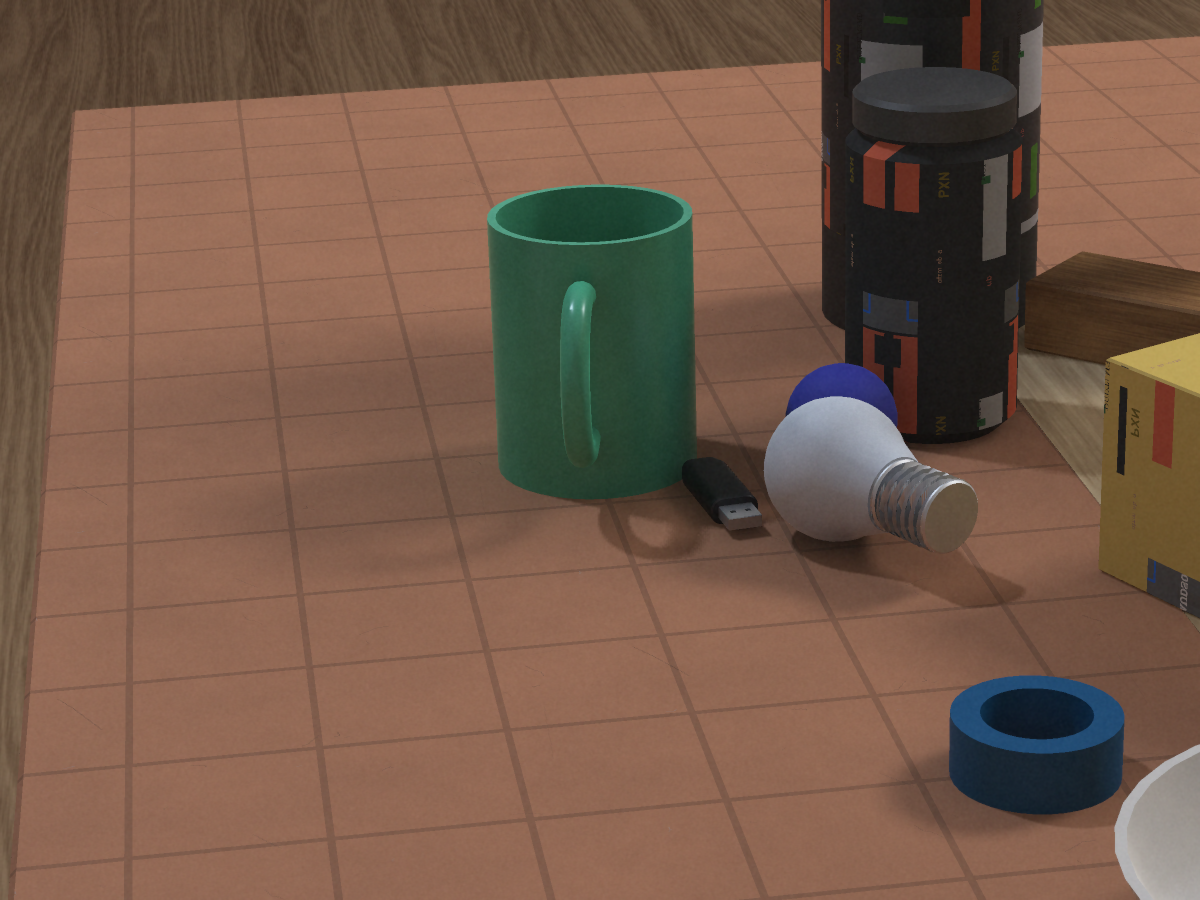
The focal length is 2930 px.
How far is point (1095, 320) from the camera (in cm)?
114.0
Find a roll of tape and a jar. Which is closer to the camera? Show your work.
Roll of tape: at (1036, 744), depth: about 81.1 cm
Jar: at (935, 247), depth: about 104.0 cm
Depths: 81.1 < 104.0
Answer: roll of tape
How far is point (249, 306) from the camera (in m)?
1.245
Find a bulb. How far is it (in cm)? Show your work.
Position in the image: (862, 479)
Edge pixels: (825, 540), (904, 443)
Size in the image = sqrt((904 - 825)^2 + (540 - 443)^2) = 125 px
Real size: about 4.2 cm
Depth = focal length * real size / size in the image = 2930 * 4.2 / 125 = 98.4 cm
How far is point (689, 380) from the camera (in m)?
1.043
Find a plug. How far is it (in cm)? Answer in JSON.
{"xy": [721, 493], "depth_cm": 101.0}
